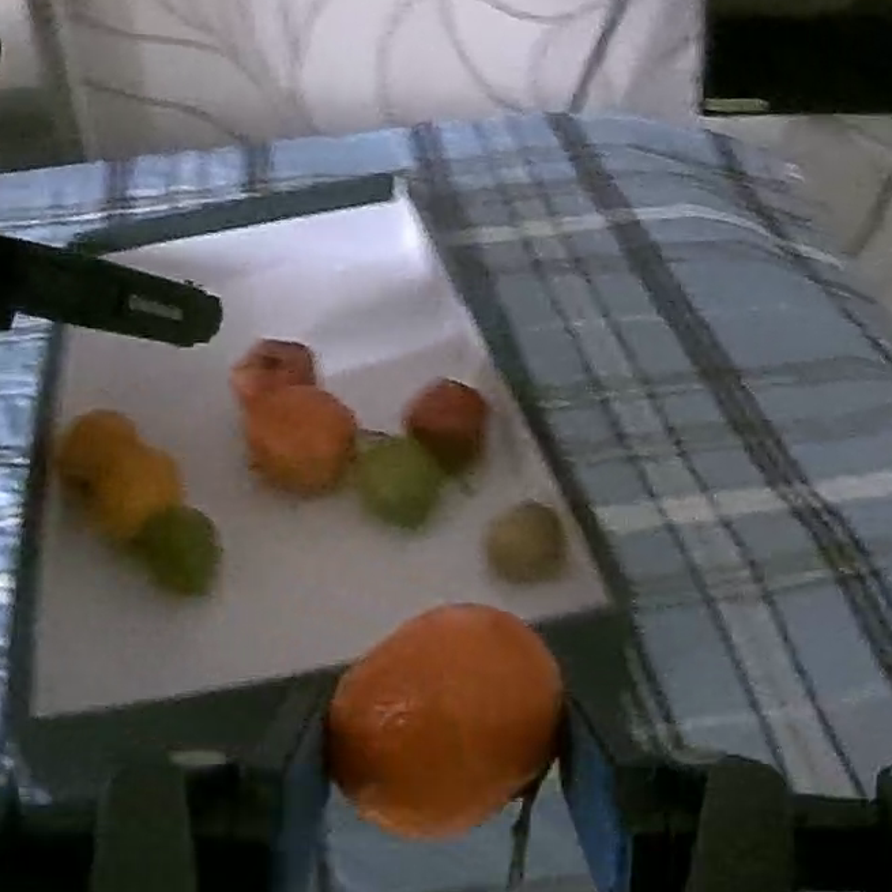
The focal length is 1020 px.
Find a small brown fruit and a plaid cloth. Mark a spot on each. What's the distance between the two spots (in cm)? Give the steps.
Small brown fruit: at (530, 542), depth ≈ 32.0 cm
Plaid cloth: at (764, 477), depth ≈ 36.7 cm
Offset in the image plane ≈ 9.5 cm
Depth offset = 36.7 - 32.0 = 4.7 cm
Total distance = √(offset in the image plane² + depth offset²) = √(9.5² + 4.7²) = 10.6 cm
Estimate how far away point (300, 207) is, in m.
0.492
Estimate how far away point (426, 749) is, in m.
0.127
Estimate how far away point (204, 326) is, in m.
0.301
